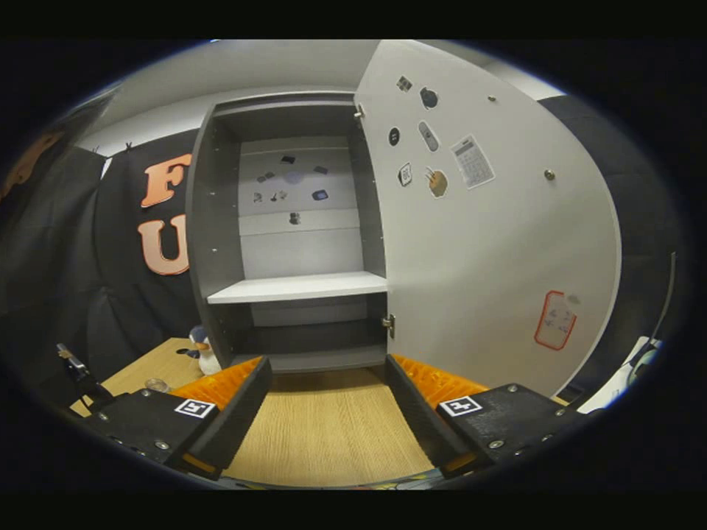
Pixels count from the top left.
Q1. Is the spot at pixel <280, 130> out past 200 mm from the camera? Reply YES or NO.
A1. YES

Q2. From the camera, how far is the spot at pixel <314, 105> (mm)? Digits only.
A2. 213

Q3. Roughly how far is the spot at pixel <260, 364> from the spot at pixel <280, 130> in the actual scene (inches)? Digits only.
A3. 12.5

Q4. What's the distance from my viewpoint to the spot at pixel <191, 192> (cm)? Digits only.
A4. 16.3

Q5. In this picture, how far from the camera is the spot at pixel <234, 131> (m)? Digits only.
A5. 0.232

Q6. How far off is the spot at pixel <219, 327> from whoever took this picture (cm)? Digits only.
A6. 20.4

